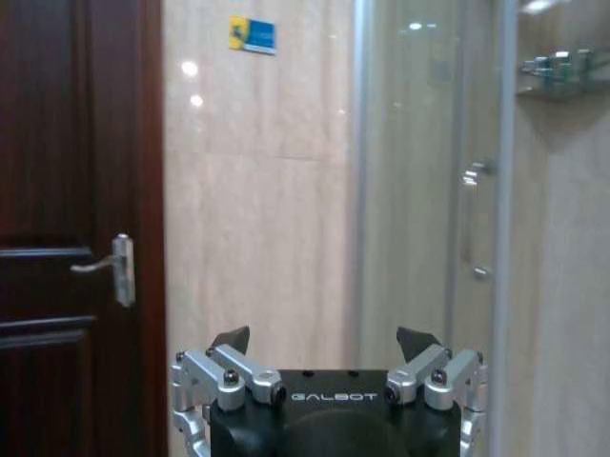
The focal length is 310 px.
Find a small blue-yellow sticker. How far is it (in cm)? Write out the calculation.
Location: (251, 35)
Edge pixels: (230, 31), (275, 38)
Apparent span = √((275 - 230)² + (38 - 31)²) = 46 px
Physical span ≈ 12.0 cm
Depth = focal length × physical span / apparent span = 310 × 12.0 / 46 = 80.9 cm
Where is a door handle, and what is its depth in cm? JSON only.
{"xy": [121, 257], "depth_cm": 85.9}
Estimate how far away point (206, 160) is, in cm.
82.0
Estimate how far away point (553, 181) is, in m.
1.174
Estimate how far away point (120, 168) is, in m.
0.853
